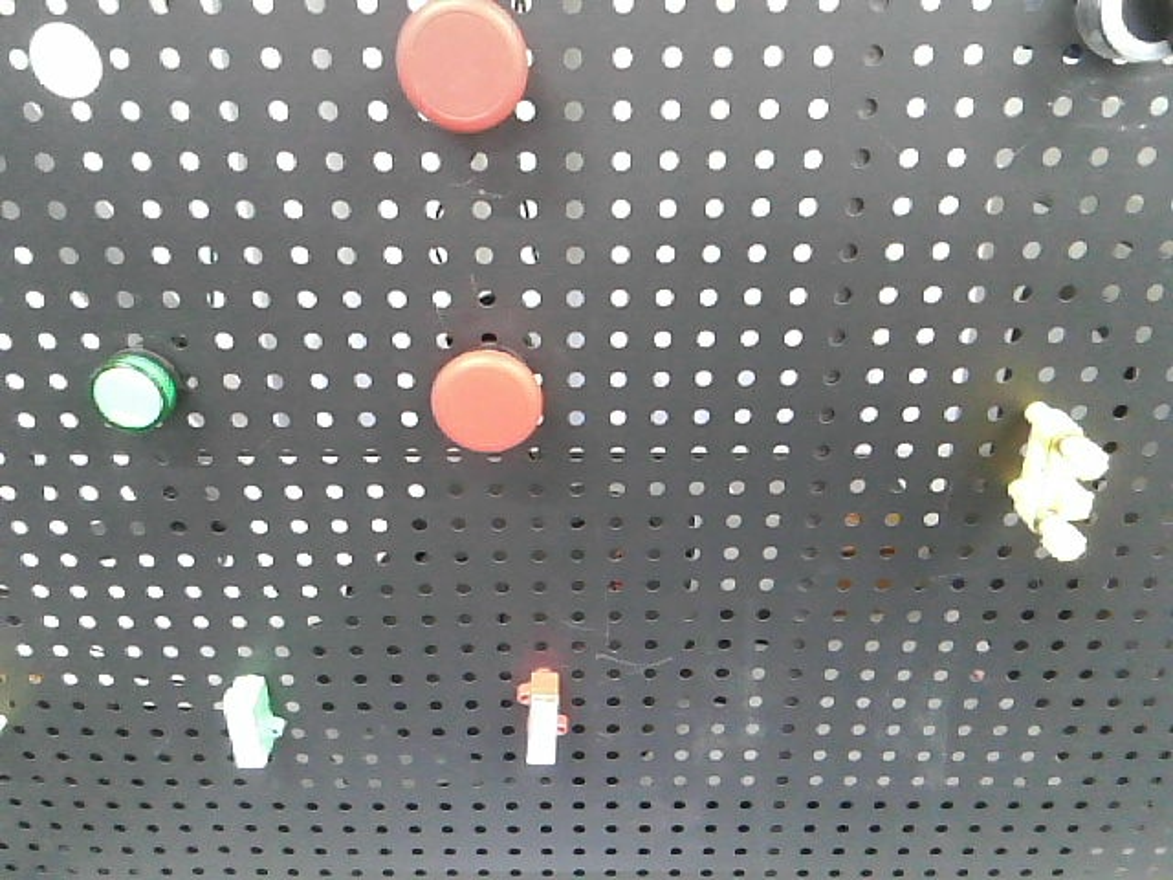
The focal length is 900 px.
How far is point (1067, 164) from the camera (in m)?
0.302
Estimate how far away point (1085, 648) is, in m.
0.390
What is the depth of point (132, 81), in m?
0.287
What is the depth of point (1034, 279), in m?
0.319
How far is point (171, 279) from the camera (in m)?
0.317
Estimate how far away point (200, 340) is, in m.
0.326
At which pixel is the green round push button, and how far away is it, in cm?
(134, 391), 32.1 cm
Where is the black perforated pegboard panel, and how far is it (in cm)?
(468, 439), 31.9 cm
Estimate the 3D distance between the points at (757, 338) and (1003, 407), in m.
0.101
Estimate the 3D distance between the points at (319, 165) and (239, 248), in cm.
4.2
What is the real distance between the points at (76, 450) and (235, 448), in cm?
6.1
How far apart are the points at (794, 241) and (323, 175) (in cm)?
16.1
